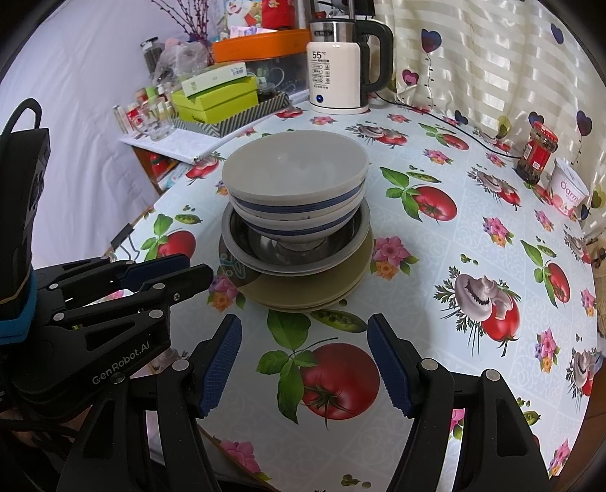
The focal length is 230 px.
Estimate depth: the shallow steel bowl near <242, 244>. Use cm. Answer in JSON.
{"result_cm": 19.3}
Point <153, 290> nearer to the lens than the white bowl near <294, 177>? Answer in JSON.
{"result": true}
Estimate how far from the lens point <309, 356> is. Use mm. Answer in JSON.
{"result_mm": 187}
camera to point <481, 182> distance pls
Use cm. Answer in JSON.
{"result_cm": 29.6}
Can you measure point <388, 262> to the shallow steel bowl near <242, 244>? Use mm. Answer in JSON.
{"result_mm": 144}
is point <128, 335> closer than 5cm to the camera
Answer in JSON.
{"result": false}
